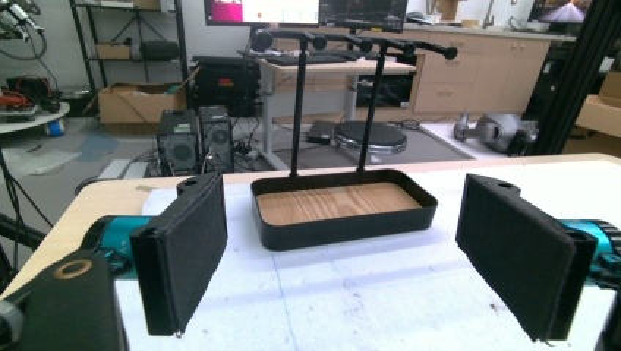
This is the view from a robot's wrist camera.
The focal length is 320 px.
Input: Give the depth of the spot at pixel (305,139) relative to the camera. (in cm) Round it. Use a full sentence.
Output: The spot at pixel (305,139) is at a depth of 236 cm.
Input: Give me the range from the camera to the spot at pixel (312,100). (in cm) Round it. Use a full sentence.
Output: In camera coordinates, the spot at pixel (312,100) has a depth of 205 cm.
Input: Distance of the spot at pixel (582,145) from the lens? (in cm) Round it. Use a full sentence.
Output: Relative to the camera, the spot at pixel (582,145) sits at a depth of 164 cm.
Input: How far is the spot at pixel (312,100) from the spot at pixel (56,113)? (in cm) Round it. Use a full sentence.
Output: The real-world distance between the spot at pixel (312,100) and the spot at pixel (56,113) is approximately 189 cm.
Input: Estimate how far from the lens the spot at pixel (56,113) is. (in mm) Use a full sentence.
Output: Looking through the camera, the spot at pixel (56,113) is about 2305 mm away.
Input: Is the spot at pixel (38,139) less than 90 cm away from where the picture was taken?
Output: nope
